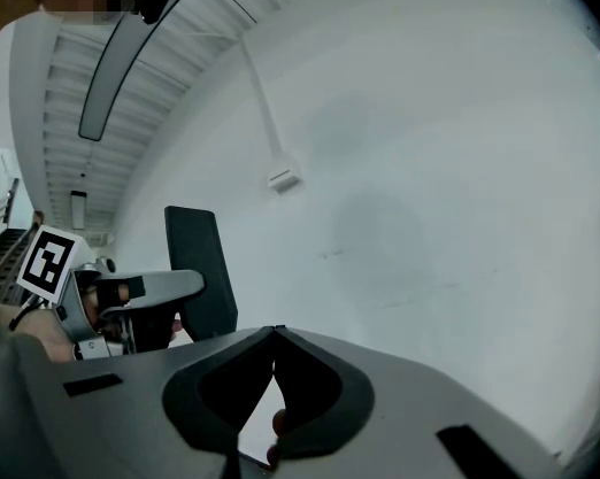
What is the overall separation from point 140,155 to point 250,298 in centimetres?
229.1

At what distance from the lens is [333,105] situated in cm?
46.2

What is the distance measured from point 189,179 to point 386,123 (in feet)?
3.04

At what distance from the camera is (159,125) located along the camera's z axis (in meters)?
1.23

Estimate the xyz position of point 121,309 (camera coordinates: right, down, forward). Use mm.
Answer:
(-160, 67, 103)

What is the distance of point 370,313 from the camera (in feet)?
1.30

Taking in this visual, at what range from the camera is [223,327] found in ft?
0.56

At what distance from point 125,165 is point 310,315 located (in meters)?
2.69

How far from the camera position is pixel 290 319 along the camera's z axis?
1.592ft

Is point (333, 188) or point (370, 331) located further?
point (333, 188)

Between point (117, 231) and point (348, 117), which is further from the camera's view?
point (117, 231)

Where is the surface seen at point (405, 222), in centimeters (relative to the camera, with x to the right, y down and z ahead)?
(24.4, -3.9, 37.8)

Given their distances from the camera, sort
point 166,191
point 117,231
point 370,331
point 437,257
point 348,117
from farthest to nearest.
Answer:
point 117,231, point 166,191, point 348,117, point 370,331, point 437,257

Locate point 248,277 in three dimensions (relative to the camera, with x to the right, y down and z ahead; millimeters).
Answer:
(-172, 130, 564)

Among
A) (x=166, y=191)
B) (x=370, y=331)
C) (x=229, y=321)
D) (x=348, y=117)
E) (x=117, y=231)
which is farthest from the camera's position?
(x=117, y=231)

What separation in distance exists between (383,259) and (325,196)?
0.704 ft

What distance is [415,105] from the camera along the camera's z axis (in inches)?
14.23

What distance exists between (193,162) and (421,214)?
3.351 ft

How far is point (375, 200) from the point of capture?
410mm

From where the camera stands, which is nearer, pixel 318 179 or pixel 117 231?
pixel 318 179

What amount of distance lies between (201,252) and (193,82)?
5.668 ft

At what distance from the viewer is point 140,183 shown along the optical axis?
130.0 centimetres

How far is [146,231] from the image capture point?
42.58 inches
